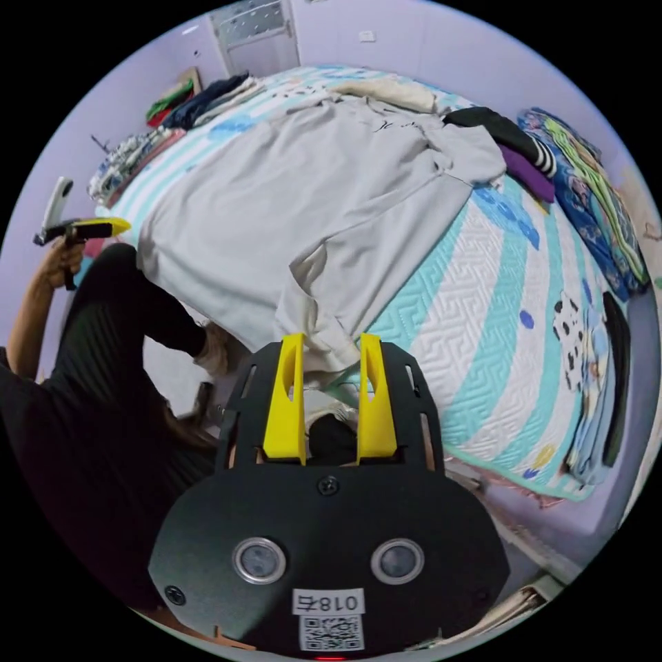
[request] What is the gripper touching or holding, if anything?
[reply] Possibly the edge of a light grey garment
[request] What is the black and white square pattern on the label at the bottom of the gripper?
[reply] It is a QR code.
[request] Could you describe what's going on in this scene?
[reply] A light grey long-sleeved top is spread out on a bed with a striped, patterned cover, and other clothes are piled around the edges. A person in dark clothing sits at the left holding a device with a yellow part. In the foreground is a black gripper with two yellow fingers, and the room has pale purplish walls.
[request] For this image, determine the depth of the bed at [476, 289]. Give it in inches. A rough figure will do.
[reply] Approx. 9 in
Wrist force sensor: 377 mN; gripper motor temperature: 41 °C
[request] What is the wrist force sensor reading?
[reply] The wrist force sensor reads 377 mN.
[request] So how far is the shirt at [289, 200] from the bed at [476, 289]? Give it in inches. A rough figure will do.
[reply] Approx. 12 in
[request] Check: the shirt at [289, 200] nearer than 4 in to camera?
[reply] No
